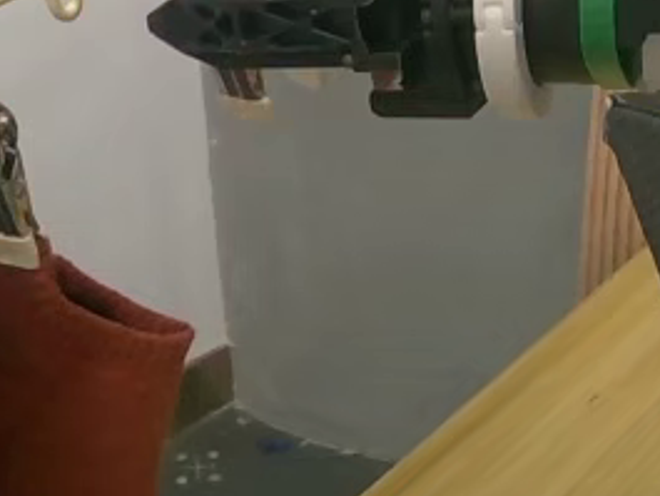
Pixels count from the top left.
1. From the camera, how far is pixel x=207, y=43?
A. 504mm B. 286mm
B
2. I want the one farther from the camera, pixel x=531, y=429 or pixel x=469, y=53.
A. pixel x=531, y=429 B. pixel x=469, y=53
A
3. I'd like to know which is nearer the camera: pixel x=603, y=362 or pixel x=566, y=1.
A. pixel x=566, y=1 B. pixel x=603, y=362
A
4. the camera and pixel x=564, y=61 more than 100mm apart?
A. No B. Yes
B
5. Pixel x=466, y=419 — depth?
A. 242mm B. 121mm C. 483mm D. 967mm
C
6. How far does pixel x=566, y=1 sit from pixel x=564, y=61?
16mm.
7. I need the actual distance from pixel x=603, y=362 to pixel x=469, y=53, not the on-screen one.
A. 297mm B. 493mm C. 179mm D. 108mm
A
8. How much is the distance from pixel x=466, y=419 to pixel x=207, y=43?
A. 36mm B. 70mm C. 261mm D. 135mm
C
